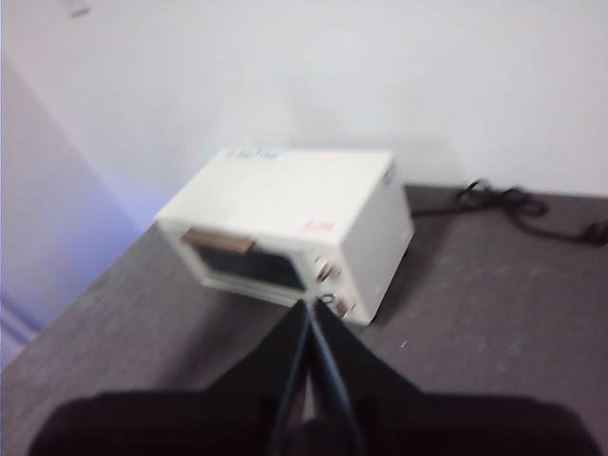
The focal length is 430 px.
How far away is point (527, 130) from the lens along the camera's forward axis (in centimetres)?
70.8

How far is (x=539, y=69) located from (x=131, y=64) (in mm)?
880

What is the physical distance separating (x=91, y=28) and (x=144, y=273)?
1.934 ft

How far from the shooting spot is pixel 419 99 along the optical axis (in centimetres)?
75.8

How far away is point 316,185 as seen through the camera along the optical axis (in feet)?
2.099

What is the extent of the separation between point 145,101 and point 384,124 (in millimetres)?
654

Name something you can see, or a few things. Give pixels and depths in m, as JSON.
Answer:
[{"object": "oven", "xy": [295, 228], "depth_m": 0.579}]

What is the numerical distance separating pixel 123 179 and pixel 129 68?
55.6 cm

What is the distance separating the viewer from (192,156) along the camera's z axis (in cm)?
120.5

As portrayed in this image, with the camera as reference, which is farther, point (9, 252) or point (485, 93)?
point (9, 252)

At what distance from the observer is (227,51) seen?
87.1 cm

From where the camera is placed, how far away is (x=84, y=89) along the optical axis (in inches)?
47.79

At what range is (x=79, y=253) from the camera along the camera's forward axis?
1582mm

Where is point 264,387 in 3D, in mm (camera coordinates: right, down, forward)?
(-9, 30, 80)

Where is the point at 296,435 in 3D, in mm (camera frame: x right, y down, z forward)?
(-3, 48, 99)

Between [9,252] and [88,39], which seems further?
[9,252]

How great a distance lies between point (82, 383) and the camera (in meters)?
0.770

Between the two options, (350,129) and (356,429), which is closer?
(356,429)
